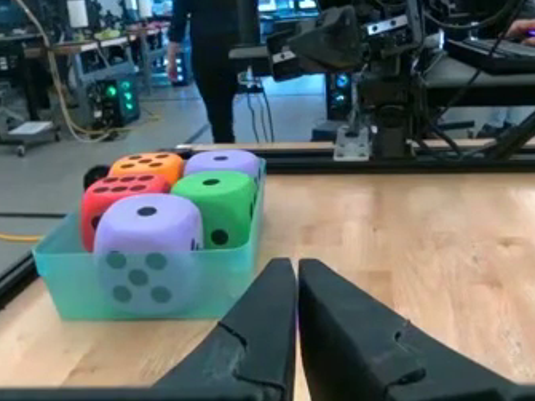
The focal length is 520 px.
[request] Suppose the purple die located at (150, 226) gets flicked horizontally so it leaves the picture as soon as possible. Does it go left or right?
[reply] Left
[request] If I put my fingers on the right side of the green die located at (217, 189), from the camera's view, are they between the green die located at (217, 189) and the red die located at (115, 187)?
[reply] No
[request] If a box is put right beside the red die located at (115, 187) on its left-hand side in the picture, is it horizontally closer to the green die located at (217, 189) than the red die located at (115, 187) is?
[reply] No
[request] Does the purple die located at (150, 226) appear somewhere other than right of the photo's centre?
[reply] Yes
